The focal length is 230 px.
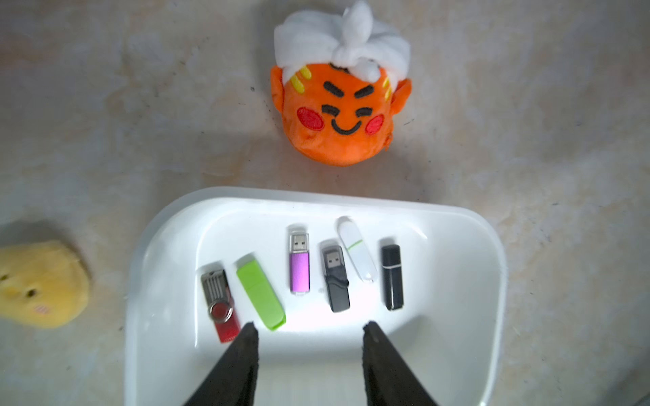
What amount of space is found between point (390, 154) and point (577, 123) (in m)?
0.221

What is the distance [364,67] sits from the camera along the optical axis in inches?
5.10

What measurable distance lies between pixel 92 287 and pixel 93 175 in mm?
77

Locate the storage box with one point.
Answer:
(317,199)

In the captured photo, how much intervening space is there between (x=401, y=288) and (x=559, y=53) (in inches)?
11.04

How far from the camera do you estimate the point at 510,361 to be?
0.809 ft

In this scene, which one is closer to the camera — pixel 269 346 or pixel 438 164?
pixel 269 346

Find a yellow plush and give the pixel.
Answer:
[38, 285]

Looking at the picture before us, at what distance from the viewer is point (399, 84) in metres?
0.151

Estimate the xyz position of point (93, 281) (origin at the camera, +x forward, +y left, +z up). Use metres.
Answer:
(0.167, 0.166, -0.054)

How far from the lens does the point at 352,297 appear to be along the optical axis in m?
0.204

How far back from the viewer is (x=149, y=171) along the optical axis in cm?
17.0

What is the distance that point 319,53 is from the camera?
0.126m

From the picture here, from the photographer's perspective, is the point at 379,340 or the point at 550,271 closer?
the point at 379,340

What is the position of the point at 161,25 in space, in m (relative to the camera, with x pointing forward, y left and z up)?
(0.166, 0.115, 0.122)

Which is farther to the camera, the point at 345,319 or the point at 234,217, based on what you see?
the point at 345,319

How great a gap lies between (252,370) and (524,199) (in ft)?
0.956

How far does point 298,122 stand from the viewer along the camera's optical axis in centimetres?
14.0

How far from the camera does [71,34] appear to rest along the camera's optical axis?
0.156m
